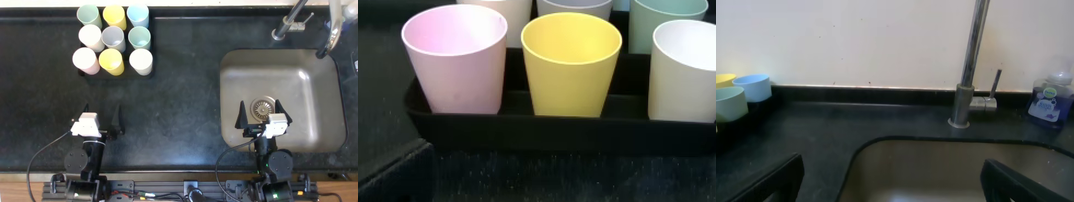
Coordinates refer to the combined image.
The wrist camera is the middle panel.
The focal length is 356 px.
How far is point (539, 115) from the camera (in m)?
0.257
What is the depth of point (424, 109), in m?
0.278
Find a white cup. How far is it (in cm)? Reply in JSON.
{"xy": [695, 69], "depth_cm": 24.3}
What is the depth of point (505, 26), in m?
0.270
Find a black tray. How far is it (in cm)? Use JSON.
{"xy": [572, 133], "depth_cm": 26.8}
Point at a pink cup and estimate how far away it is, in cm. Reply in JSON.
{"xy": [455, 56], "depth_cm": 23.7}
